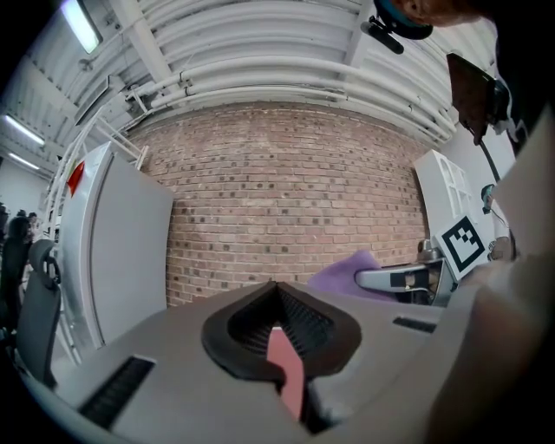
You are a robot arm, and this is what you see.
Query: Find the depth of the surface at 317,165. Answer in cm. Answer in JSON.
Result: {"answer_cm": 90.1}
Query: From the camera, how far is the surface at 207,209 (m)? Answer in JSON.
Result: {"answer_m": 0.824}
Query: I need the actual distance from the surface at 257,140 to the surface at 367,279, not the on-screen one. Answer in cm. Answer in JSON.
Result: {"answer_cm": 109.3}
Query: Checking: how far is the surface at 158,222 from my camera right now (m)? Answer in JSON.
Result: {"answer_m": 0.631}
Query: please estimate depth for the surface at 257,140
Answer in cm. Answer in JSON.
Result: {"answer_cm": 93.4}
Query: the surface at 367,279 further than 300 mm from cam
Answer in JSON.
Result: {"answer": false}
